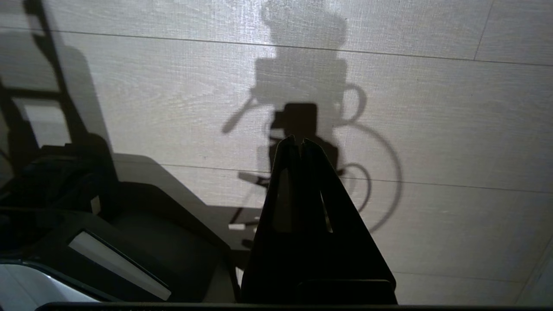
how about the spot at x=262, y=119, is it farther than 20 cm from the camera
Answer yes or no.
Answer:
yes
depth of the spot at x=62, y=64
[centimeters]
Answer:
40.0 cm or so.
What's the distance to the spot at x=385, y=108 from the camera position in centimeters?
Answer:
About 41.2 cm from the camera.
